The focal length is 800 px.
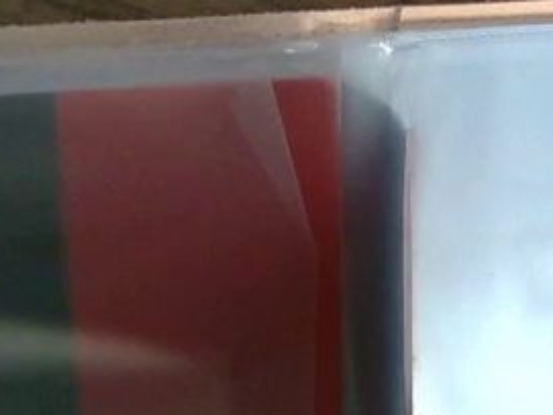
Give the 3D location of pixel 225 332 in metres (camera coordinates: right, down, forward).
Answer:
(-0.007, 0.017, 0.110)

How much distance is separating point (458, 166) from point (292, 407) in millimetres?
45

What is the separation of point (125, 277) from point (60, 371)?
0.013m

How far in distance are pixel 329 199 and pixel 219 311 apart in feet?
0.072

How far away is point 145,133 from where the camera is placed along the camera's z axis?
0.100 metres

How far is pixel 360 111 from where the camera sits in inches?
4.56

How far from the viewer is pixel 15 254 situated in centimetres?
9.5

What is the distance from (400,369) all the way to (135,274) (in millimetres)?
47

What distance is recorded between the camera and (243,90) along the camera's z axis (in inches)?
4.18

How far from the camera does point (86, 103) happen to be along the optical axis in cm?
9.7

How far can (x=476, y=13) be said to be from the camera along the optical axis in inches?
5.11

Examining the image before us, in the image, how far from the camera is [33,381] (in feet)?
0.323

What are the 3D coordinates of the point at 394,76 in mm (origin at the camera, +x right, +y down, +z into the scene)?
(18, -19, 118)

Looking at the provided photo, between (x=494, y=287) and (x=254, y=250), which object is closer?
(x=254, y=250)

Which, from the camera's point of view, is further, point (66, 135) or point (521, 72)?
point (521, 72)

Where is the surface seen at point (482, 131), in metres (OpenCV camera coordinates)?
(0.033, -0.012, 0.127)

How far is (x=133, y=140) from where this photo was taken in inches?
3.92

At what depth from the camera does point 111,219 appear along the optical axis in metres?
0.100

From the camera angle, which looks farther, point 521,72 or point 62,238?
point 521,72

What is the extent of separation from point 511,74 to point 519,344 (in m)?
0.049

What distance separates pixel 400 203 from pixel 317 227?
0.015m
